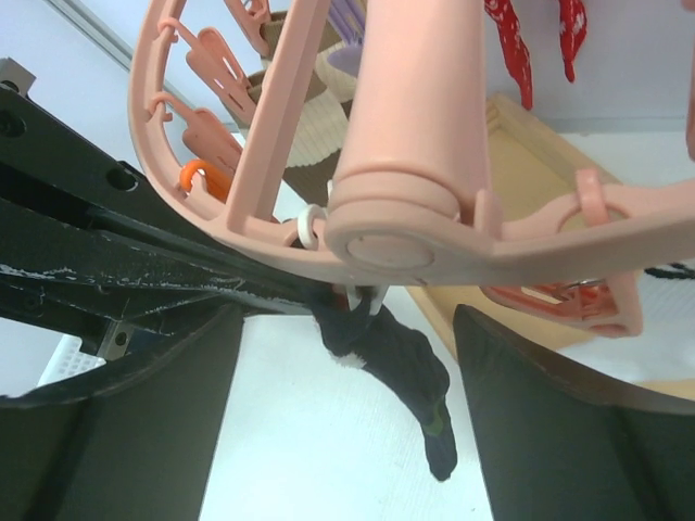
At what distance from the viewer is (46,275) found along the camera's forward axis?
0.13 m

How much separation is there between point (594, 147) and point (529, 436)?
0.53 metres

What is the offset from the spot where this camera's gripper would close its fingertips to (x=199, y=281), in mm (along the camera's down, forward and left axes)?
(-12, 1, 52)

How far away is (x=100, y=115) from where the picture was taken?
29.59 inches

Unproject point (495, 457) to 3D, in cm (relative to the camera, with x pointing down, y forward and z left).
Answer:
(4.9, 10.8, -3.8)

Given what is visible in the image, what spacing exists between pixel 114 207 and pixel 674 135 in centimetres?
57.5

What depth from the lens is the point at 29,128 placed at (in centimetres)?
12.5

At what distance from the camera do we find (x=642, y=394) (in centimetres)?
7.2

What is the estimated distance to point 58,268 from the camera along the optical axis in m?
0.13

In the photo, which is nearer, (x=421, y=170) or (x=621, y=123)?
(x=421, y=170)

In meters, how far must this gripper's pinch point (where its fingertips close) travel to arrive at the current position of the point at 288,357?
0.46

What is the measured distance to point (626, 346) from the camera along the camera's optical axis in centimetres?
41.3

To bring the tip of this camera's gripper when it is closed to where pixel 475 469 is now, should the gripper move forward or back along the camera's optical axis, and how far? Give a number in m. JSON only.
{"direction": "forward", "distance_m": 0.281}

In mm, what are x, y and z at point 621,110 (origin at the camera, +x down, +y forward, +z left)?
(-185, 498, -324)

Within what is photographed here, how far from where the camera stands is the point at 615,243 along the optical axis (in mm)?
72

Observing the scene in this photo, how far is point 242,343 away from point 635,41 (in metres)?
0.60

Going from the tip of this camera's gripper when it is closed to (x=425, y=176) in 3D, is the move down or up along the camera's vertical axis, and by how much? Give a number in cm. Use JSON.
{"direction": "up", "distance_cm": 3.5}

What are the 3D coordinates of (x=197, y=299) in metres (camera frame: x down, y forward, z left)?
(0.013, 0.162, 0.058)

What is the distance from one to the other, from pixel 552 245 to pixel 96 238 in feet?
0.43

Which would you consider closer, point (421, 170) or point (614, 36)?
point (421, 170)

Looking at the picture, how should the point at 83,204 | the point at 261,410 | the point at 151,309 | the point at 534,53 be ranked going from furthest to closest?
the point at 261,410 → the point at 534,53 → the point at 151,309 → the point at 83,204

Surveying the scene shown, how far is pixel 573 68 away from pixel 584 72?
13 millimetres

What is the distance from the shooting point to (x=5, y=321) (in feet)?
2.25

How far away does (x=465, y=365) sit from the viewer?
0.449 feet

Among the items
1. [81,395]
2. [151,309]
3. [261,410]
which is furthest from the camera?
[261,410]

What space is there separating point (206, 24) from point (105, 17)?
0.21 metres

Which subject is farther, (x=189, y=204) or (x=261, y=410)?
(x=261, y=410)
